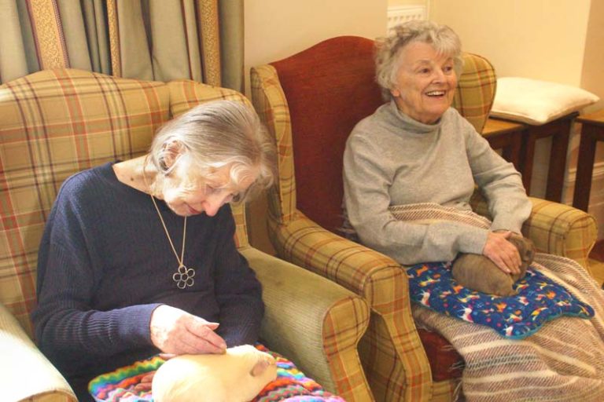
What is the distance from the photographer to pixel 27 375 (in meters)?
1.11

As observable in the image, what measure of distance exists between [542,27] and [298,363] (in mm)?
2390

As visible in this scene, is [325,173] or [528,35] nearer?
[325,173]

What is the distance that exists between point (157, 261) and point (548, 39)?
2490 millimetres

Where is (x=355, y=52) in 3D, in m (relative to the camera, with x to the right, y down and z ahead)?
(0.18, -0.49, 2.13)

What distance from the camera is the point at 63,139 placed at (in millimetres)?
1544

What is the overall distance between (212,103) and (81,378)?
0.65m

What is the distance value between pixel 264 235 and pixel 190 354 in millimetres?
1057

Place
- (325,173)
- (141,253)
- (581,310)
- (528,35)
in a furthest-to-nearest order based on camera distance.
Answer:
1. (528,35)
2. (325,173)
3. (581,310)
4. (141,253)

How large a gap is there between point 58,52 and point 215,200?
2.16ft

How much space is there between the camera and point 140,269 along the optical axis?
1.43m

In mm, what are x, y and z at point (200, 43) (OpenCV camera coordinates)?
(-294, -455, 1860)

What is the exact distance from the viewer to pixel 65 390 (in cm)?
108

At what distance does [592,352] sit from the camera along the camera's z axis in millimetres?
1678

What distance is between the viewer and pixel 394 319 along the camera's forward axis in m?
1.65

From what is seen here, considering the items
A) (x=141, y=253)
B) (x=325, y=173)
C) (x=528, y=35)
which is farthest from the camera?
(x=528, y=35)

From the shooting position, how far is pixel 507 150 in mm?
2918

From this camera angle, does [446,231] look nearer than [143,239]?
No

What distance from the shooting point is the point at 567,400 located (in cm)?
161

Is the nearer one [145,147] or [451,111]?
[145,147]

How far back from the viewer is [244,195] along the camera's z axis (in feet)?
4.75

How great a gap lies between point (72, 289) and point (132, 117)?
0.50 m

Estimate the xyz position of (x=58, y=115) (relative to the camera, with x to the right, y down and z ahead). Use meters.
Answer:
(-0.58, -0.21, 1.54)
